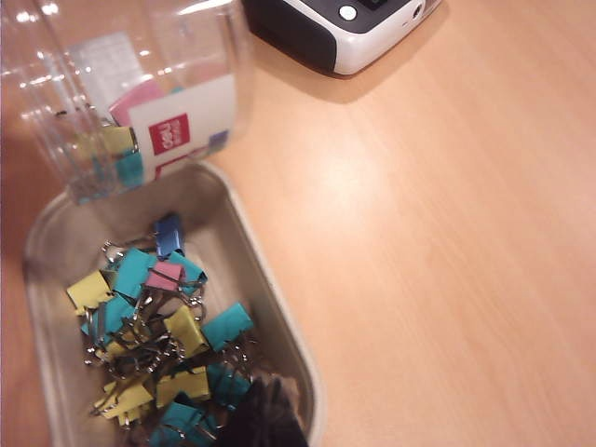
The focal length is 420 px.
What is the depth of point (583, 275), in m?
0.268
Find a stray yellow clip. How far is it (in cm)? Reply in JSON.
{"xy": [193, 384], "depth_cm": 21.6}
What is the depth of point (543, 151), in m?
0.318
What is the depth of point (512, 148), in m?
0.319
